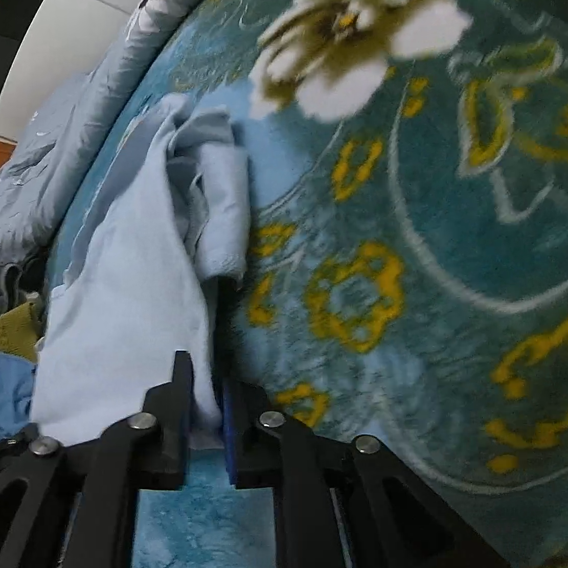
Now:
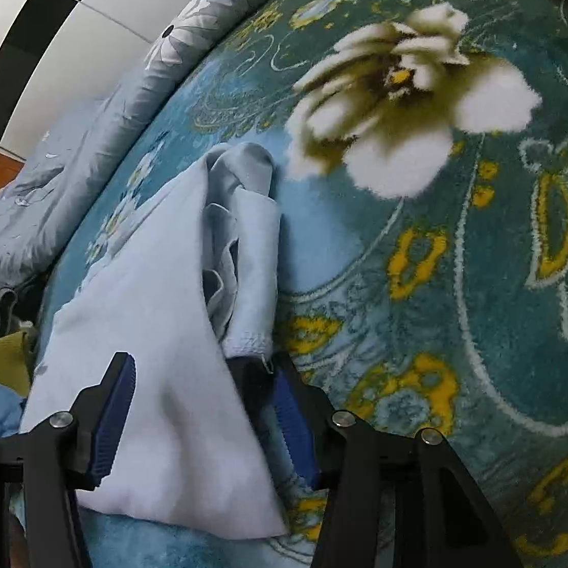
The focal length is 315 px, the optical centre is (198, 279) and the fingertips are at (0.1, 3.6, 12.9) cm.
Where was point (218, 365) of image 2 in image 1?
[194, 293]
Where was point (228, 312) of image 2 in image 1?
[202, 242]
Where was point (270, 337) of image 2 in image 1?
[243, 256]
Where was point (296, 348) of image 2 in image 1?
[259, 252]
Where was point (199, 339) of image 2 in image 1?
[179, 277]
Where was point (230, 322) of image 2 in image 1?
[205, 249]
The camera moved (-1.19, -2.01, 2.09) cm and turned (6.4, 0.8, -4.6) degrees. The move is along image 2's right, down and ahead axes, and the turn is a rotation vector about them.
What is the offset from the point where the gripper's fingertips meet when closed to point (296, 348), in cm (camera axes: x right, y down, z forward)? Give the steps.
Match in image 1: (259, 252)
Lens distortion: small
Corrected for the turn = (259, 252) rotated by (-6.4, -0.8, 4.6) degrees = (255, 292)
Parallax in y = 292 - 348 = -56 px
Pixels from centre = 292 - 279 = 13 px
Depth = (focal length * move down - pixels from centre * move ahead) / parallax = (315 * (-2.01) - 13 * 2.09) / (-56) = (-633.15 - 27.17) / (-56) = -660.32 / (-56) = 11.8 cm
Right of the camera ≈ 3.8 cm
Down from the camera ≈ 2.7 cm
Offset = (right, down, depth) - fingertips = (3.8, 2.7, 11.8) - (0.1, 3.6, 12.9) = (3.7, -0.9, -1.1) cm
If I closed now, would that point be between the fingertips? maybe
